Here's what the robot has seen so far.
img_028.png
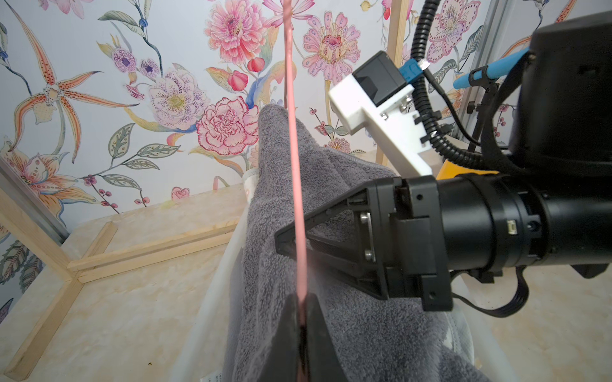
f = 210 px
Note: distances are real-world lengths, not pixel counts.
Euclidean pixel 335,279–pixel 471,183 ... 10.9 centimeters
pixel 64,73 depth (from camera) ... 39.1 centimeters
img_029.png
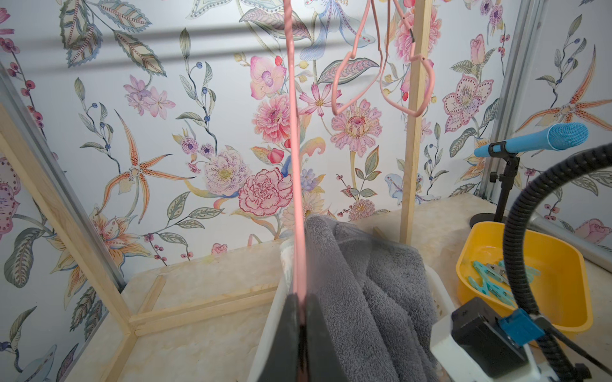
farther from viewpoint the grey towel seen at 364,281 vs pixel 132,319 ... pixel 132,319
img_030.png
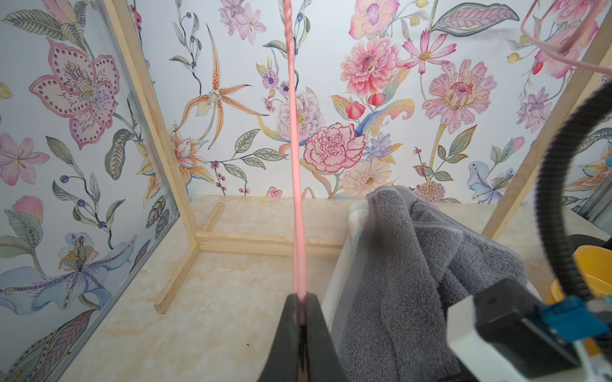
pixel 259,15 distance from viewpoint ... 42.7 centimeters
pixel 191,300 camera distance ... 38.6 centimeters
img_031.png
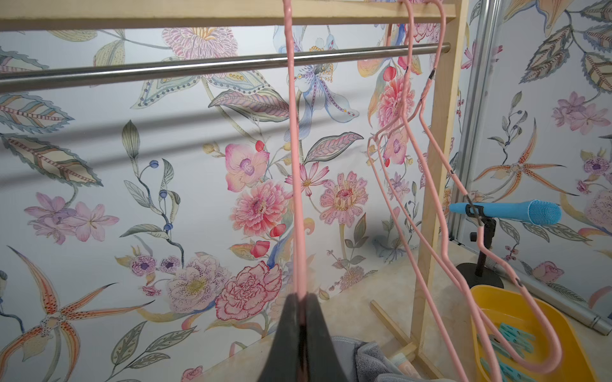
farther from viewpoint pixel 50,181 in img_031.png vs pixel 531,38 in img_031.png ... pixel 531,38 in img_031.png
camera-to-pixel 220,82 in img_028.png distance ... 47.5 centimeters
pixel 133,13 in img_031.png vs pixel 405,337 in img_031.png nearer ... pixel 133,13 in img_031.png
